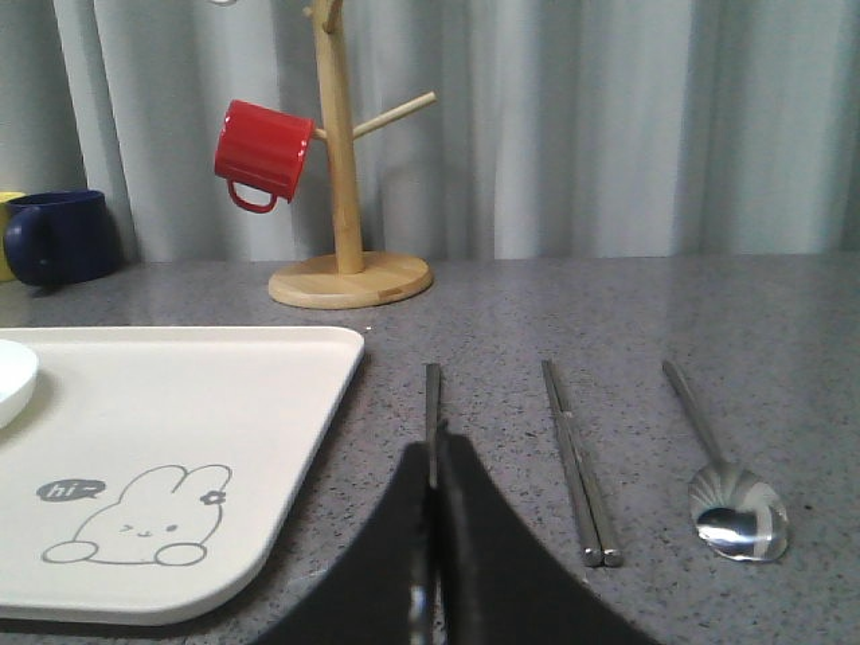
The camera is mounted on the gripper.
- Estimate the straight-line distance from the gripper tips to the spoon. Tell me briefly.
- Distance is 20.8 cm.
